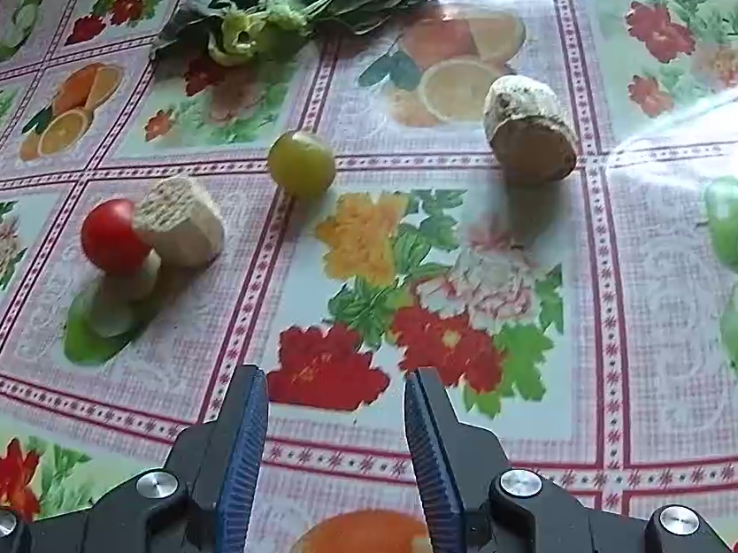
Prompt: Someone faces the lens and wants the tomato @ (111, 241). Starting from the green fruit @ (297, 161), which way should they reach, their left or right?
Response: Right.

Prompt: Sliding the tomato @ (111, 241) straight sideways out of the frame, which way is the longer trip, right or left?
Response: Right.

